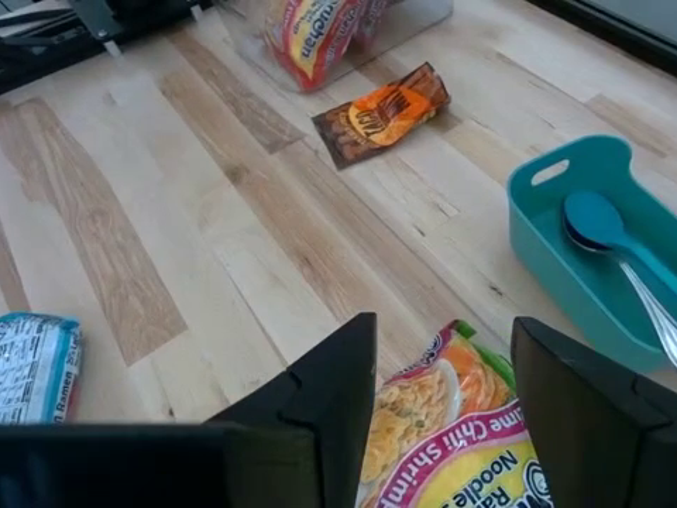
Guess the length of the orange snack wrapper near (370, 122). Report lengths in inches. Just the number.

4.7

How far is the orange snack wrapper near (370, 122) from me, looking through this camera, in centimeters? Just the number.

43.3

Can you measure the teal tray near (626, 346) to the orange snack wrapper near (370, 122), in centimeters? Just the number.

29.5

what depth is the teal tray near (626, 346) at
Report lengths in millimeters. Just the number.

256

